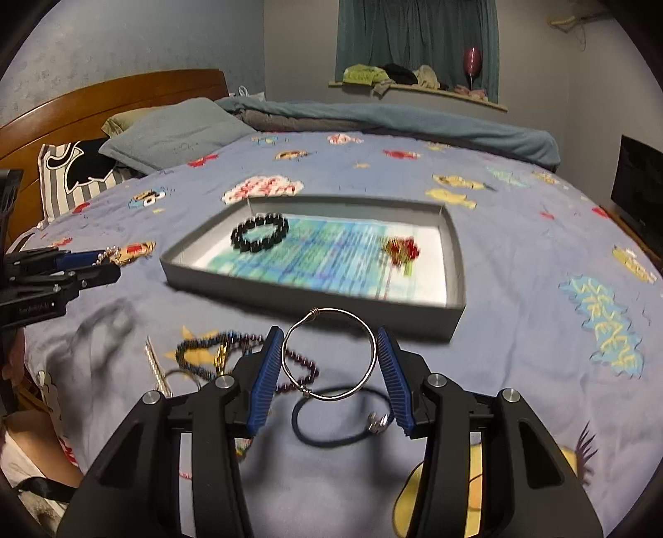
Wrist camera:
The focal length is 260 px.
**Work out whether the spot at pixel (x=263, y=246) or the spot at pixel (x=172, y=274) is the more distant one.**
the spot at pixel (x=263, y=246)

**Tell me which of the tray at pixel (x=311, y=296) and the spot at pixel (x=521, y=397) sits nearer to the lens.**
It's the spot at pixel (x=521, y=397).

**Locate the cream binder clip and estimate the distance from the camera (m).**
I can't spot any cream binder clip.

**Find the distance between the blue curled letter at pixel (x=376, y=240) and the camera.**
I can't find the blue curled letter in this picture.

